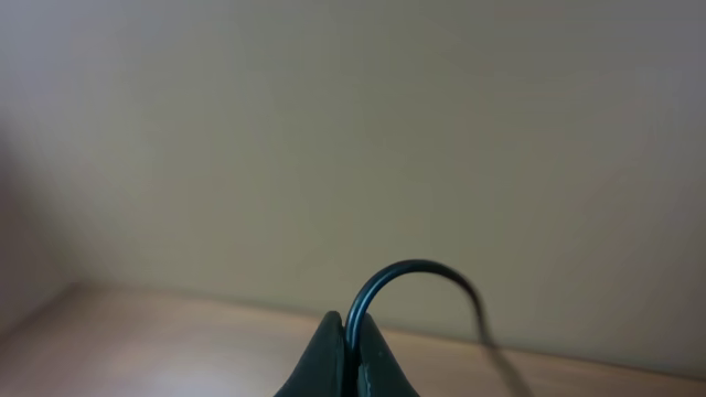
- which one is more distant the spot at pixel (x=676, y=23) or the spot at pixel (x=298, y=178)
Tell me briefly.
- The spot at pixel (x=298, y=178) is further away.
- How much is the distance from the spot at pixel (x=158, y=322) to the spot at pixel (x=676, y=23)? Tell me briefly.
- About 932 millimetres, straight-line.
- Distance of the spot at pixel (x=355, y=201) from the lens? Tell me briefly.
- It's 548 millimetres away.
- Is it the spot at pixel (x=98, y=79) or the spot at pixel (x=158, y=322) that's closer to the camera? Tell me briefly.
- Pretty sure it's the spot at pixel (x=98, y=79).
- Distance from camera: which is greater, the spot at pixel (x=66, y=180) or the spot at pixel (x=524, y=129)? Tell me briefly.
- Probably the spot at pixel (x=66, y=180).
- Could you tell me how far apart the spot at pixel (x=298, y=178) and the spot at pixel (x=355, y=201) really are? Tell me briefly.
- Somewhere around 96 millimetres.
